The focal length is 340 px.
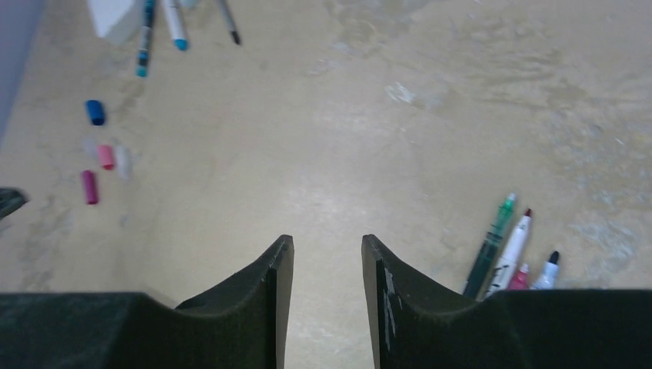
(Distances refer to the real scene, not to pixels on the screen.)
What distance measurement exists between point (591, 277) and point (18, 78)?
30.13 inches

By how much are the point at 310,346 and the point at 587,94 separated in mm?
254

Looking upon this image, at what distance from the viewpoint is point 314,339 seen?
25.4cm

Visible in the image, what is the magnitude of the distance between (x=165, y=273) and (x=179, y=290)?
26 mm

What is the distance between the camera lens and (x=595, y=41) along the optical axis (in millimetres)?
205

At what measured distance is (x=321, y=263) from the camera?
10.24 inches

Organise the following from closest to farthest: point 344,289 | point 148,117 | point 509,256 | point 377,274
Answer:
point 377,274
point 509,256
point 344,289
point 148,117

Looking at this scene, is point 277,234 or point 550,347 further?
point 277,234

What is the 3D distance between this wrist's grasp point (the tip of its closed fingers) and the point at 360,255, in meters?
0.10

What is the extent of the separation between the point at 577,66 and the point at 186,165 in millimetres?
333

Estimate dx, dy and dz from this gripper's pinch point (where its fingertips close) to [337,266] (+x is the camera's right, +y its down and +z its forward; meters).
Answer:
(0.006, 0.033, 0.106)

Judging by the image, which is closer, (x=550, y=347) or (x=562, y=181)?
(x=550, y=347)

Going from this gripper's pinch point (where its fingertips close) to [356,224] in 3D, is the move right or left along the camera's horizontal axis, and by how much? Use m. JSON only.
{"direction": "right", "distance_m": 0.020}

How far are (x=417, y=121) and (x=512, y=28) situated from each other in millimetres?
87

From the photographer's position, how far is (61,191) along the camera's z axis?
1.404 feet

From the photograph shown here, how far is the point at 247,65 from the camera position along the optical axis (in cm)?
32.4

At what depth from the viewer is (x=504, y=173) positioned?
0.21 meters

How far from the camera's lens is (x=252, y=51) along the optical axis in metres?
0.32

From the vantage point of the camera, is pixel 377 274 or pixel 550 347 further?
pixel 377 274

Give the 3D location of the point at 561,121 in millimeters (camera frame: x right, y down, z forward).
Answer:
(143, -42, 206)

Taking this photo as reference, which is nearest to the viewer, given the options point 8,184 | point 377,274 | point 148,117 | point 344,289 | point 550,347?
point 550,347

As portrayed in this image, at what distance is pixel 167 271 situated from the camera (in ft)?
1.08

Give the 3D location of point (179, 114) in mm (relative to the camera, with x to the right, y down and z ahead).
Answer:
(-163, -79, 354)

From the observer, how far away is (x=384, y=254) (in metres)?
0.11

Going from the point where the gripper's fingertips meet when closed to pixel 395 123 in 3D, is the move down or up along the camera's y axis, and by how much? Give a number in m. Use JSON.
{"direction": "up", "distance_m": 0.076}

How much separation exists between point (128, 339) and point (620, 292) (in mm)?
51

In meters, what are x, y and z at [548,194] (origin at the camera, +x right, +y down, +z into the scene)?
(0.133, 0.003, 0.203)
